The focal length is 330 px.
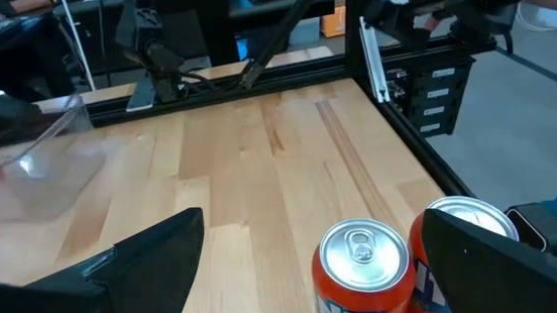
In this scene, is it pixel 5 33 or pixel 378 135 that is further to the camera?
pixel 5 33

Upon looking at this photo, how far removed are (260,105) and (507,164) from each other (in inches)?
57.21

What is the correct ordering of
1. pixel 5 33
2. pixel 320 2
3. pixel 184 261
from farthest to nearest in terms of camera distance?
pixel 5 33
pixel 320 2
pixel 184 261

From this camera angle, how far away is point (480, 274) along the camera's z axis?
77 millimetres

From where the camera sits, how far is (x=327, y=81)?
64.2 centimetres

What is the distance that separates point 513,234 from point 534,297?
167 millimetres

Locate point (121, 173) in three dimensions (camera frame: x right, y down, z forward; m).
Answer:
(-0.241, 0.026, 0.496)

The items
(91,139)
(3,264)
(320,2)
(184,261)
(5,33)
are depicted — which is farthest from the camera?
(5,33)

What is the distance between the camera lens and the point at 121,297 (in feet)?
0.201

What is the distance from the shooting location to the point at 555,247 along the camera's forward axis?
263mm

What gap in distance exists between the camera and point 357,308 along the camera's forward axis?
18.5 cm

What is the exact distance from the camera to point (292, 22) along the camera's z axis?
56.6 cm

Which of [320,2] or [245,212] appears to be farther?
[320,2]

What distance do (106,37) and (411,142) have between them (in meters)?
0.805

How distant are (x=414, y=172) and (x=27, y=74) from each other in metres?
2.618

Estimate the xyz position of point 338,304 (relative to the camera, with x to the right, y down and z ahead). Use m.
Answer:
(0.036, 0.088, 0.191)

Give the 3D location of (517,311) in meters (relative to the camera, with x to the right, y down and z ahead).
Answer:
(0.050, 0.032, 0.067)

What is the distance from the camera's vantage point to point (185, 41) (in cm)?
92.7

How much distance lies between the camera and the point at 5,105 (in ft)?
1.258

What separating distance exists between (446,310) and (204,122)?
46.8cm

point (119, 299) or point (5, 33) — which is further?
point (5, 33)

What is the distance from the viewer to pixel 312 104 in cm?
58.5

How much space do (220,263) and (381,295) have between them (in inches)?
8.36
